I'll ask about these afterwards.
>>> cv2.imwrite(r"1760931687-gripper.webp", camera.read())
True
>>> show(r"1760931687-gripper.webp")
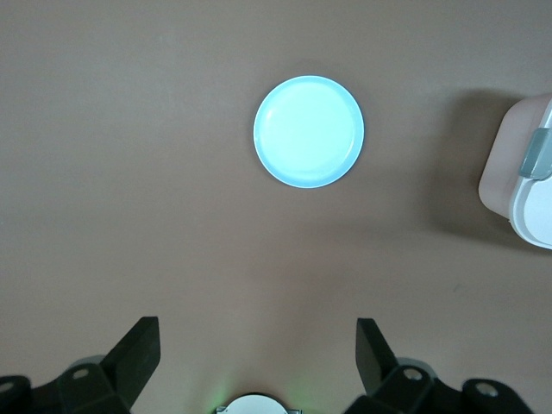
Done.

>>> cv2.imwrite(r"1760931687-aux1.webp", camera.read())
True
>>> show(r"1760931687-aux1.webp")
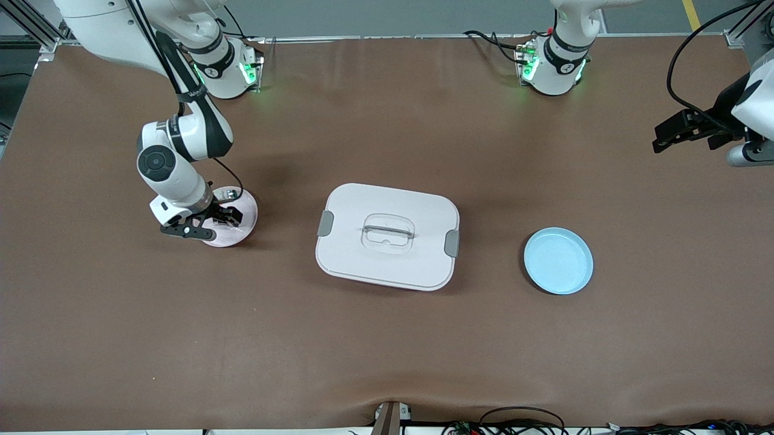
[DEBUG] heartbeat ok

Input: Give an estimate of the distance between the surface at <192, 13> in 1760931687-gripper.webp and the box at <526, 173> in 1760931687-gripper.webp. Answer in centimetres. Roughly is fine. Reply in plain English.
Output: Close to 55 cm.
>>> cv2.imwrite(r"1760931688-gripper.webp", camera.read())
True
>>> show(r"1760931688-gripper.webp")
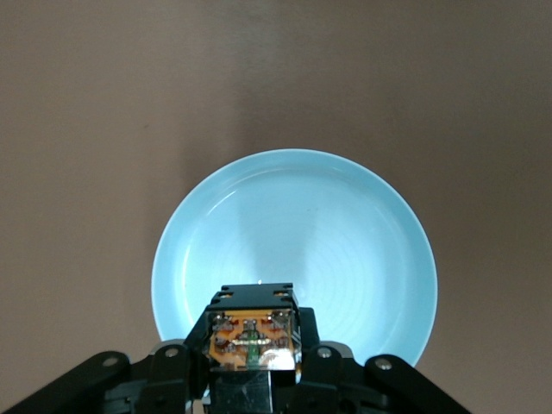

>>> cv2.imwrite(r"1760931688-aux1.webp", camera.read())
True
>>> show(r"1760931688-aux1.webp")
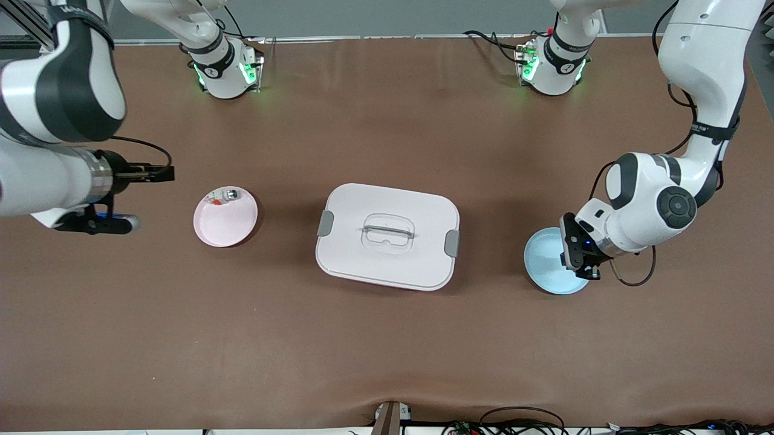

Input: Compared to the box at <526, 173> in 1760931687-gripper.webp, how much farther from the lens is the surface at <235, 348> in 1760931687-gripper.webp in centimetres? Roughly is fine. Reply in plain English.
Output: Just about 25 cm.
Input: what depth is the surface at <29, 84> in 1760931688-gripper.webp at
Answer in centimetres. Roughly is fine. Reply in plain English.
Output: That's 23 cm.
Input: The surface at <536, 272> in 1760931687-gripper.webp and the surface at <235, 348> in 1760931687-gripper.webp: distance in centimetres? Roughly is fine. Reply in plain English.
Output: Approximately 61 cm.
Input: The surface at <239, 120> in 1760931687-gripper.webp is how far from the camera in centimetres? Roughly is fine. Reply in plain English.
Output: 58 cm, roughly.
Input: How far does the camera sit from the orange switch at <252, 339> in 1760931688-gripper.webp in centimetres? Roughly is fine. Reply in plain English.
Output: Roughly 13 cm from the viewpoint.
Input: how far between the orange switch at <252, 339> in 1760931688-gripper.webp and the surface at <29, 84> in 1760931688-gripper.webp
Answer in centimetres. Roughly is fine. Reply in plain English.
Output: That's roughly 24 cm.
